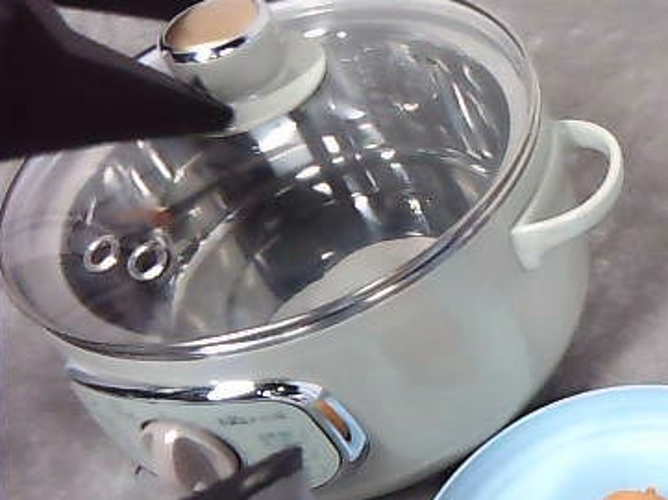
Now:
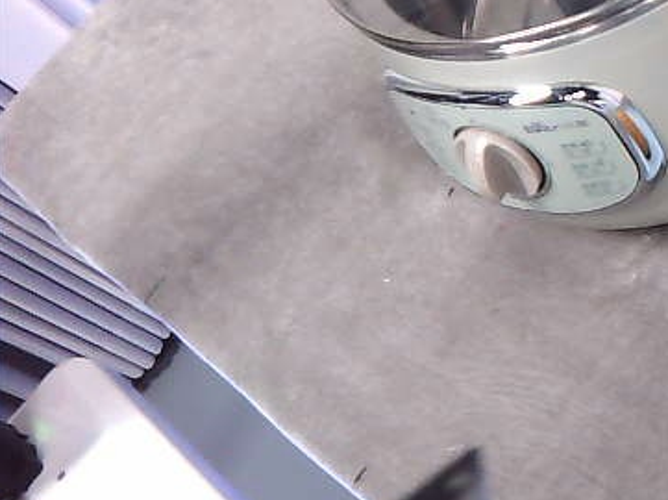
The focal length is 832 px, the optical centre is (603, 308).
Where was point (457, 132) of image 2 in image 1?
[145, 424]
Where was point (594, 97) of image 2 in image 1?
[294, 391]
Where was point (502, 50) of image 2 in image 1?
[200, 352]
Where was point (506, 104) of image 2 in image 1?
[200, 399]
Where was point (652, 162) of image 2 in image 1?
[353, 445]
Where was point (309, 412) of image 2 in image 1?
out of view
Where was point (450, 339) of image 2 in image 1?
out of view
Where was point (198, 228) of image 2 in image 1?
out of view
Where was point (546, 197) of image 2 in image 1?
hidden
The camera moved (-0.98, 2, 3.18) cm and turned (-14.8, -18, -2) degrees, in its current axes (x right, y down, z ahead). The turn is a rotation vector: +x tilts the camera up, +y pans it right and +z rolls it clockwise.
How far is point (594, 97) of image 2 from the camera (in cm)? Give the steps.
In image 1: (294, 391)
Lens distortion: small
Without the rotation = (294, 391) rotated by (14.8, 18, 2) degrees = (569, 169)
Parallax in y = 169 - 97 = 72 px
Pixels from centre = 169 - 308 = -139 px
Depth = (focal length · move down - pixels from centre · move ahead) / parallax = (832 · 2 - (-139) · 3.18) / 72 = (1664 - (-442.02)) / 72 = 2106.02 / 72 = 29.3 cm
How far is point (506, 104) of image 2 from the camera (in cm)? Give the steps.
In image 1: (200, 399)
Lens distortion: small
Without the rotation = (200, 399) rotated by (14.8, 18, 2) degrees = (489, 174)
Parallax in y = 174 - 104 = 70 px
Pixels from centre = 174 - 308 = -134 px
Depth = (focal length · move down - pixels from centre · move ahead) / parallax = (832 · 2 - (-134) · 3.18) / 70 = (1664 - (-426.12)) / 70 = 2090.12 / 70 = 29.9 cm
